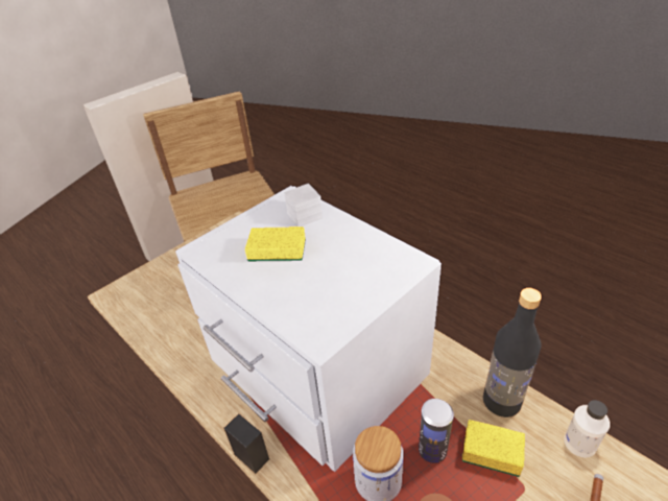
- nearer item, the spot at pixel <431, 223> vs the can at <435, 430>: The can at <435, 430>.
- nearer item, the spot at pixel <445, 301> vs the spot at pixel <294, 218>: The spot at pixel <294, 218>.
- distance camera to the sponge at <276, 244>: 86 cm.
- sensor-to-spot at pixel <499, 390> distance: 91 cm.
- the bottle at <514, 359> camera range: 84 cm.
